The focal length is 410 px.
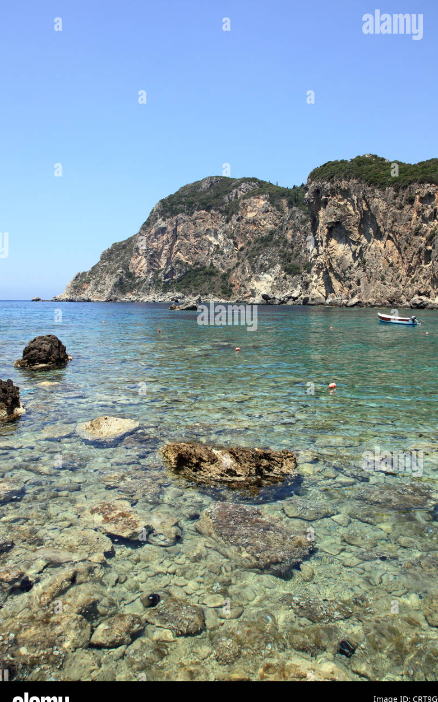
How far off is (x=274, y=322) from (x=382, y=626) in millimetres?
52025

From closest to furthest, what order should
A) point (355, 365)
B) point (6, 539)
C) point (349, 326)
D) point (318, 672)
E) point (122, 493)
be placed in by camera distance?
point (318, 672) → point (6, 539) → point (122, 493) → point (355, 365) → point (349, 326)

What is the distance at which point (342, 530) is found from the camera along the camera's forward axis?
5.54 m

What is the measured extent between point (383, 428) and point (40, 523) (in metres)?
7.56

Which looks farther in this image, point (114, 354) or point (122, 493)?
point (114, 354)

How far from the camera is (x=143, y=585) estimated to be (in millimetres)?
4549

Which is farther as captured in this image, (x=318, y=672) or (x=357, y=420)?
(x=357, y=420)

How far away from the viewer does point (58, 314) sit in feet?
264

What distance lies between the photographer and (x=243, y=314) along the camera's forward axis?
76.5 meters

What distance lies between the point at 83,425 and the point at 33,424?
1351 millimetres

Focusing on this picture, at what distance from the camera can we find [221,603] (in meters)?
4.27

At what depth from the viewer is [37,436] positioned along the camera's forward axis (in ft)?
30.2

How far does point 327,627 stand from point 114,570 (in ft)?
7.84

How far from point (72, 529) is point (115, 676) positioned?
2.35 meters

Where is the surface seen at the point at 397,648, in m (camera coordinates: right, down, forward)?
(1.61, 2.68, 3.72)

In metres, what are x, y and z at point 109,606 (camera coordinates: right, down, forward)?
(-1.11, 2.60, 4.25)

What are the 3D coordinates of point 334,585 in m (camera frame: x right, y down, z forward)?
(1.26, 2.56, 4.49)

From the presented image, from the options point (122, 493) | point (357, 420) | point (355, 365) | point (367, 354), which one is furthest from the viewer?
point (367, 354)

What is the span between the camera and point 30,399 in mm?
12858

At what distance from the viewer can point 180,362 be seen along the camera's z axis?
20.6 metres

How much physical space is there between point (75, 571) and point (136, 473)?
2.60m

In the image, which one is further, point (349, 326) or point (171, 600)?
point (349, 326)

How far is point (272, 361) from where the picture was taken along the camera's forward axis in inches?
831
